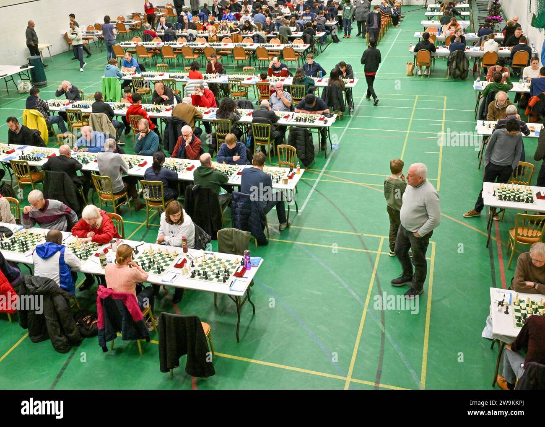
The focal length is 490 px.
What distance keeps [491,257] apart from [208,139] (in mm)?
7366

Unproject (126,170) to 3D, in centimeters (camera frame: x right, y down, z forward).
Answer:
(-290, -86, 966)

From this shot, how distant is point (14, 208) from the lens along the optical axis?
29.8ft

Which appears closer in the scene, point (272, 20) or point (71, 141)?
point (71, 141)

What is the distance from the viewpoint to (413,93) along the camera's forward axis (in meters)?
15.9

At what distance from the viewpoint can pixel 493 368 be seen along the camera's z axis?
614 centimetres

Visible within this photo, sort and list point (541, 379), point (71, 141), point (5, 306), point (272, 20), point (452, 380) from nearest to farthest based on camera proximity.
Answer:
1. point (541, 379)
2. point (452, 380)
3. point (5, 306)
4. point (71, 141)
5. point (272, 20)

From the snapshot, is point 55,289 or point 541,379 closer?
point 541,379

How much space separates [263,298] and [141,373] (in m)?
2.15

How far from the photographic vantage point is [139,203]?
33.7ft

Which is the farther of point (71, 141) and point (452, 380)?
point (71, 141)

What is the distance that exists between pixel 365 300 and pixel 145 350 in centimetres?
329

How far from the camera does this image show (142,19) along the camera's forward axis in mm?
27141

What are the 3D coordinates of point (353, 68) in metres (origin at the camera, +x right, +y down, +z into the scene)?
(3.06, -5.50, 18.42)

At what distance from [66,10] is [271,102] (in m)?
16.3

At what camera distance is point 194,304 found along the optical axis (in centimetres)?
752

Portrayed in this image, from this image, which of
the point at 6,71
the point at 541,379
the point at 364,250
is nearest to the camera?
the point at 541,379

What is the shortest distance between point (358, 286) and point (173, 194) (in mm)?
3953

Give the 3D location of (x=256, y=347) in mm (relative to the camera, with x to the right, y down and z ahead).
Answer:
(-221, 1836, 6648)

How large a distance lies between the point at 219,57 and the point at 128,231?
12204 mm

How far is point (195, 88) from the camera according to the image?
1262 cm

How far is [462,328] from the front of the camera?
22.3 ft

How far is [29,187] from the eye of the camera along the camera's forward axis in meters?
11.4
